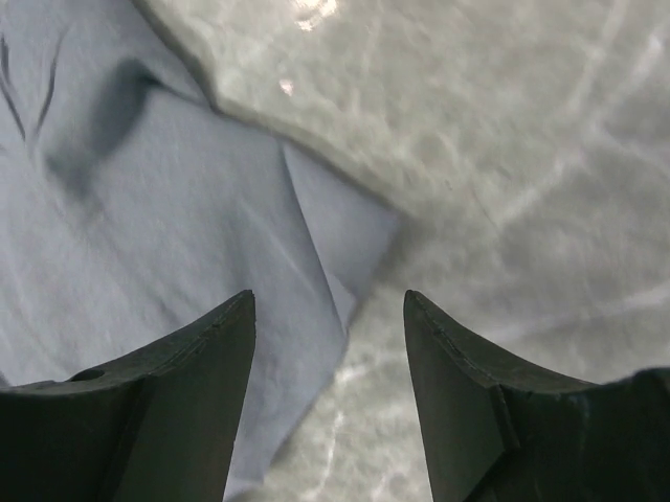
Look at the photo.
1. From the fingertips, how far forward (along the gripper axis) is the garment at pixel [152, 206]?
5.7 cm
2. What's the left-right separation from the fingertips to the garment?
left: 8.5 cm
